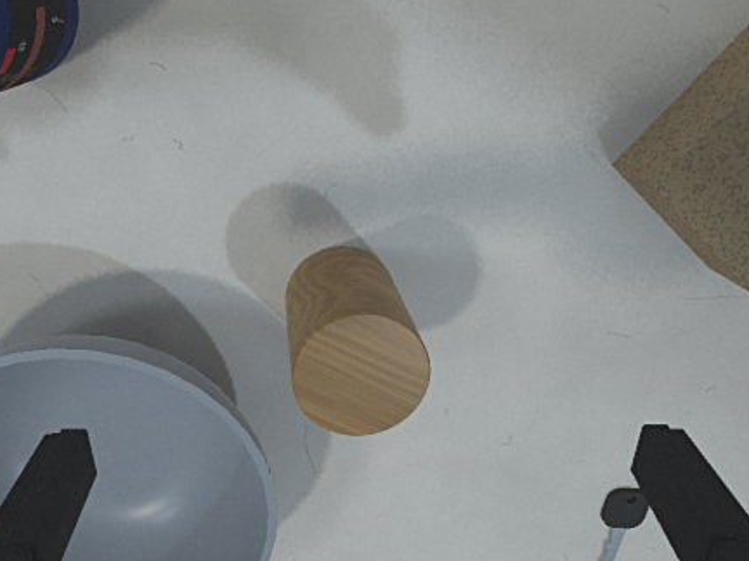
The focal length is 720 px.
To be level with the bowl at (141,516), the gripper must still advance 95 millimetres.
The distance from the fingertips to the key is 207 millimetres.
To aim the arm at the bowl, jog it 81 millimetres left and 110 millimetres down.
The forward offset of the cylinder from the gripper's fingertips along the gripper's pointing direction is 57 millimetres.
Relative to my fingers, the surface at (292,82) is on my left.
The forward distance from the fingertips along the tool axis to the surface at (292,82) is 121 millimetres.
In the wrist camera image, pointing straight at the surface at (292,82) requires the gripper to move up.
